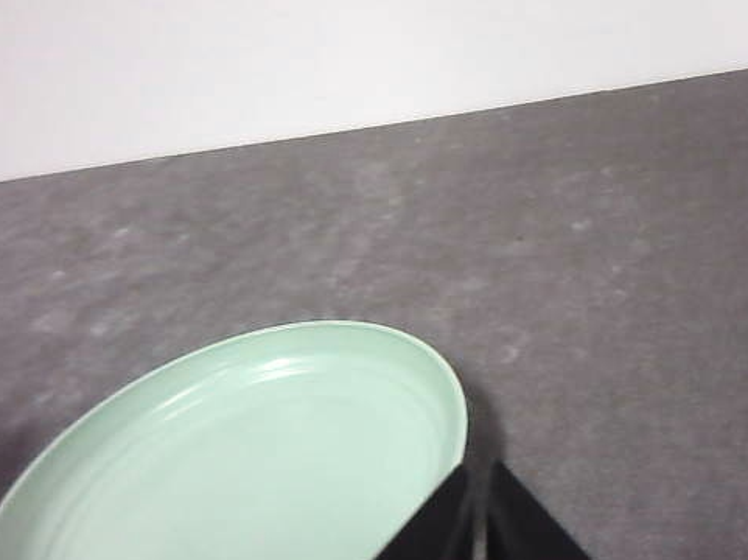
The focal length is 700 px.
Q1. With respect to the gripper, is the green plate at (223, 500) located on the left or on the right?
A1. left

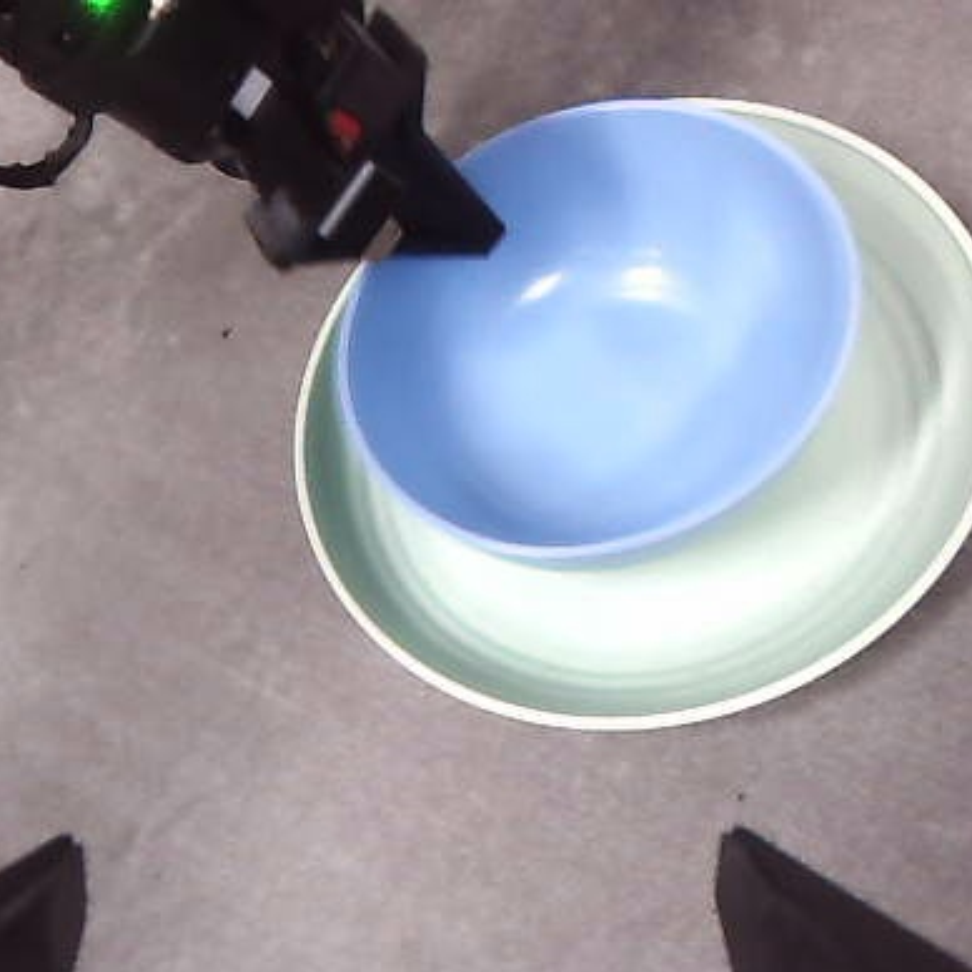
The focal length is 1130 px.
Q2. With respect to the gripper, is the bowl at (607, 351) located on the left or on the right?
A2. right

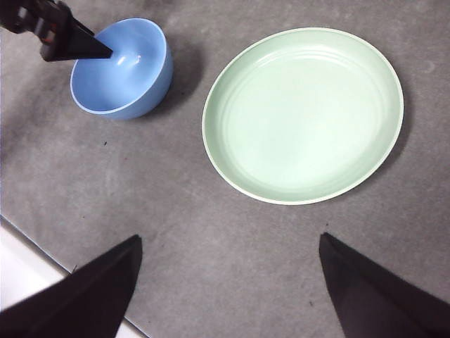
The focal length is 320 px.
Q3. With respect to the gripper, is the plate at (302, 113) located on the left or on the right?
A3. right

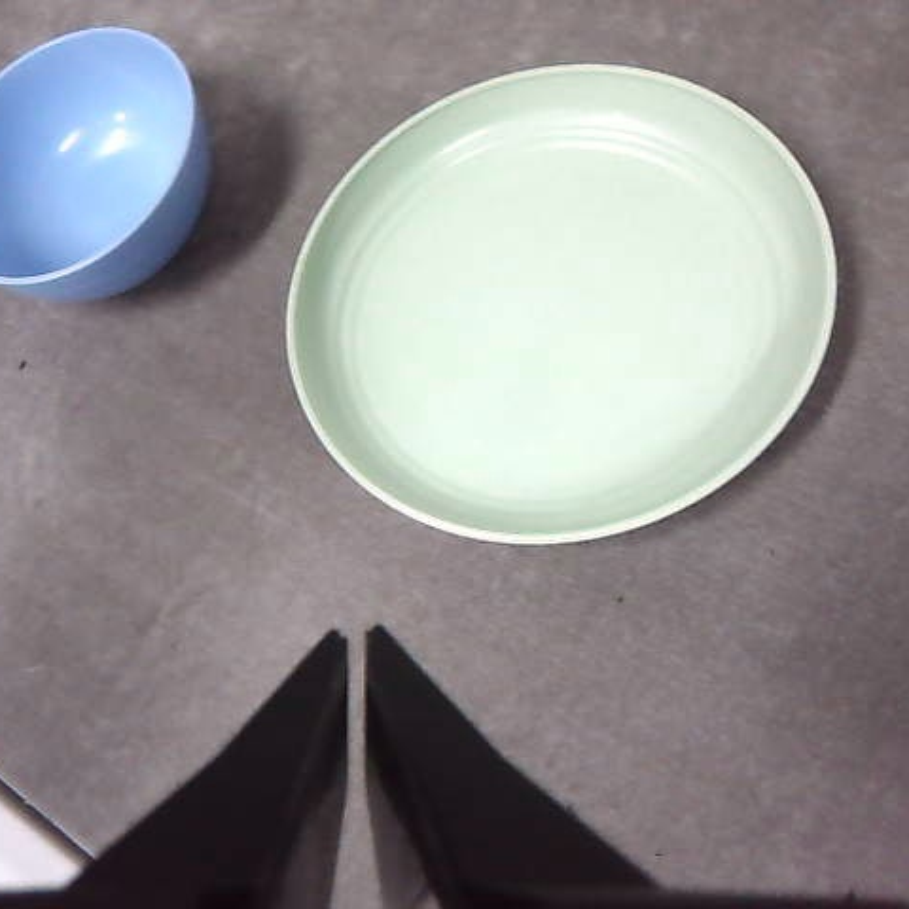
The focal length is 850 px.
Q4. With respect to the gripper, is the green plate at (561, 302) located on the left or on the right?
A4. right

